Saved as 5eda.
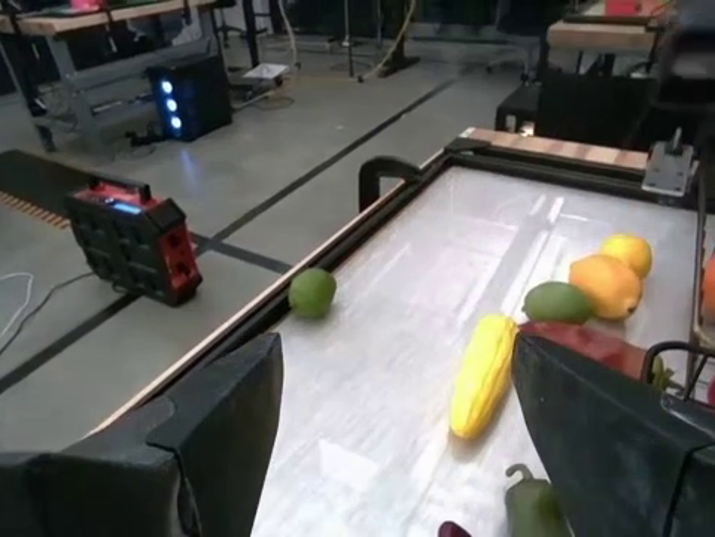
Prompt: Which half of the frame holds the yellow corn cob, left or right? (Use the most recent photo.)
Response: Right

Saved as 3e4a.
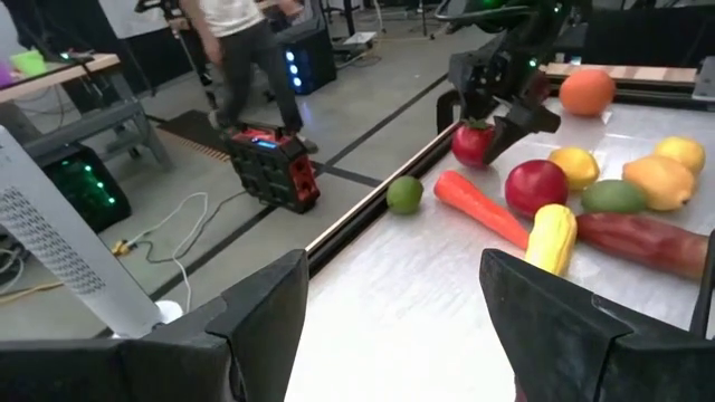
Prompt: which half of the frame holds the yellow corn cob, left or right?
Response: Right

